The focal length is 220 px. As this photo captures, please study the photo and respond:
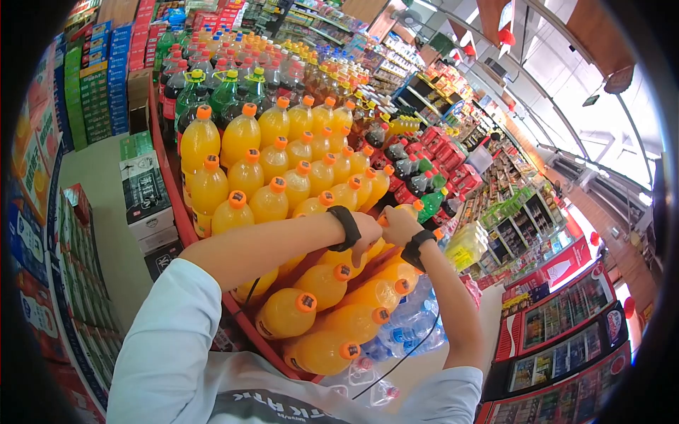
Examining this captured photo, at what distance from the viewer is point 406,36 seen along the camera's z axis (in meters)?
6.22

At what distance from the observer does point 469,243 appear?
2.269 feet

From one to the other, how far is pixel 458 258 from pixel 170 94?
1111mm

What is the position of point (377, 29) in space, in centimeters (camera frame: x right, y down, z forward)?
(57.7, -262.7, 234.1)

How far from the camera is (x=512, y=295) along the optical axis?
2.52 metres

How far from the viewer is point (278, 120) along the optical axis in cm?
50.5

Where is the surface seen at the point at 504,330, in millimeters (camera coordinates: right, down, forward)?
(2376, 1757, 2032)

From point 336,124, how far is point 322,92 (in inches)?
16.99

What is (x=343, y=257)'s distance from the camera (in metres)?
0.45

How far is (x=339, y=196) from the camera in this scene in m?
0.54

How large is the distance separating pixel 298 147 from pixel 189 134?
283 millimetres

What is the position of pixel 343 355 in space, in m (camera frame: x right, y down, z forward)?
(0.008, 0.212, 0.260)

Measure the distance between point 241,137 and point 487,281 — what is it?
115.55 inches

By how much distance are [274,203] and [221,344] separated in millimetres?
582

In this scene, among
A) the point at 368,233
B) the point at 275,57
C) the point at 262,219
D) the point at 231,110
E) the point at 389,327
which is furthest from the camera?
the point at 275,57

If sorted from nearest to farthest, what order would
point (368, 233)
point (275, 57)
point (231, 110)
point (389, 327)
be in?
1. point (368, 233)
2. point (231, 110)
3. point (389, 327)
4. point (275, 57)

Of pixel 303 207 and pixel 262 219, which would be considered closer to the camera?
pixel 262 219

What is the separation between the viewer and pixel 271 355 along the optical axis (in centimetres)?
38.9

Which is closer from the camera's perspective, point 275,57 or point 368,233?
point 368,233

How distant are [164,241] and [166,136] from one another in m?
0.41

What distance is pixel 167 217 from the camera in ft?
1.94

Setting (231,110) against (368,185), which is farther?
(368,185)

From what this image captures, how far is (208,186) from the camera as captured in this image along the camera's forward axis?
0.37 meters
